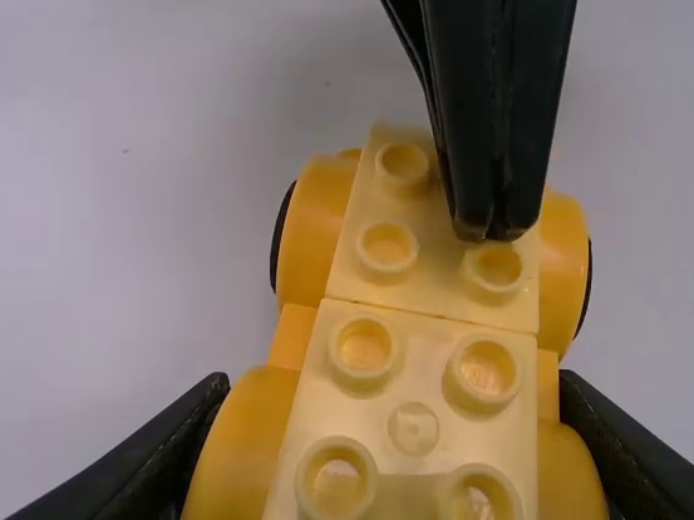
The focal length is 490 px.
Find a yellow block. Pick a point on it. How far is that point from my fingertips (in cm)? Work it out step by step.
Where the fingertips would meet: pixel (383, 401), depth ~ 9.5 cm
Yellow block: pixel (413, 418), depth ~ 6.3 cm
Forward = object depth - fingertip depth = 6.3 - 9.5 = -3.2 cm
Right of the fingertips ~ 0.4 cm
Down from the fingertips ~ -0.9 cm
Distance = sqrt(forward**2 + right**2 + down**2) = sqrt((-3.2)**2 + 0.4**2 + (-0.9)**2) = 3.3 cm
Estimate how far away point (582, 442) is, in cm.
7.3
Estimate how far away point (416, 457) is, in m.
0.06
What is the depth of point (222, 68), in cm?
16.3
